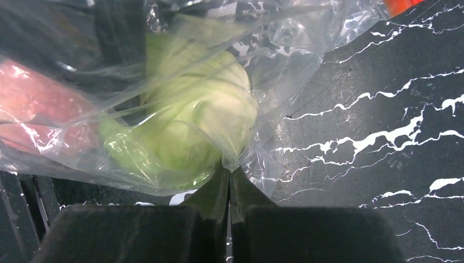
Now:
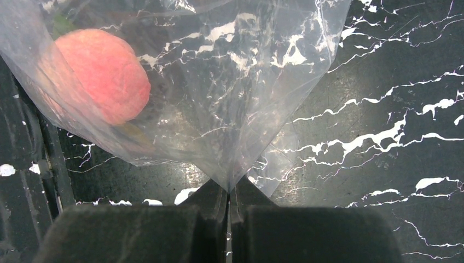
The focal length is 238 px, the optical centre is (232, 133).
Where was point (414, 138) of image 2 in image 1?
[431, 136]
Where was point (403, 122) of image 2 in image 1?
[420, 118]
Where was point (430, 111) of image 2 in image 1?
[450, 106]
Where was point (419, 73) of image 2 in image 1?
[441, 64]
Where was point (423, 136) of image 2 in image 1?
[440, 134]
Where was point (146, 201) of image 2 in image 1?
[138, 204]
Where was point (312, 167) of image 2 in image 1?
[319, 167]
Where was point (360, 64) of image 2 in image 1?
[376, 53]
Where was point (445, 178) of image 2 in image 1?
[461, 179]
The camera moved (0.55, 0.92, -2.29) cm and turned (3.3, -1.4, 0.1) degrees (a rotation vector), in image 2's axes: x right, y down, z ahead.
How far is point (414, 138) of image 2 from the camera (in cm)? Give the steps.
In image 1: (431, 136)
Lens distortion: small
With the camera's turn undone = (431, 136) rotated by (-3.3, 1.4, -0.1) degrees = (442, 150)
Parallax in x = 442 - 414 = 28 px
Pixels from centre = 442 - 232 = 210 px
Depth = (focal length · move right - pixels from centre · move ahead) / parallax = (238 · 0.55 - 210 · (-2.29)) / 28 = (130.9 - (-480.9)) / 28 = 611.8 / 28 = 21.8 cm
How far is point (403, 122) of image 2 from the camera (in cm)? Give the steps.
In image 1: (420, 118)
Lens distortion: small
With the camera's turn undone = (420, 118) rotated by (-3.3, 1.4, -0.1) degrees = (429, 131)
Parallax in x = 429 - 403 = 26 px
Pixels from centre = 429 - 232 = 197 px
Depth = (focal length · move right - pixels from centre · move ahead) / parallax = (238 · 0.55 - 197 · (-2.29)) / 26 = (130.9 - (-451.13)) / 26 = 582.03 / 26 = 22.4 cm
